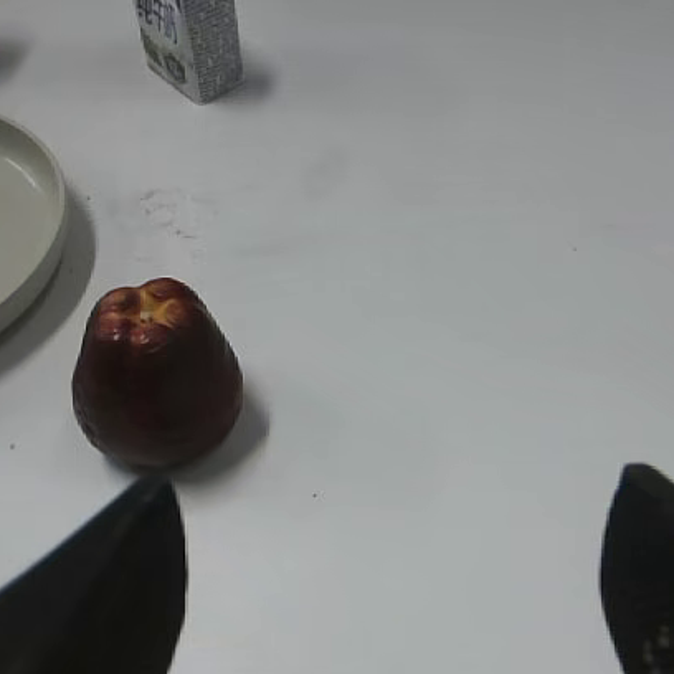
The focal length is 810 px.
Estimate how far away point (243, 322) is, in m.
0.432
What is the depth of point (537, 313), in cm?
43.3
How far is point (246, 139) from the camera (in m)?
0.527
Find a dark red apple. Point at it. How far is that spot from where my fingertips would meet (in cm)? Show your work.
Where the fingertips would meet: at (400, 536), depth ≈ 12.1 cm
Dark red apple: at (157, 387), depth ≈ 33.1 cm
Forward = object depth − fingertip depth = 33.1 − 12.1 = 21.0 cm
Right of the fingertips ≈ -10.1 cm
Down from the fingertips ≈ -1.7 cm
Total distance = √(forward² + right² + down²) = √(21.0² + (-10.1)² + (-1.7)²) = 23.4 cm
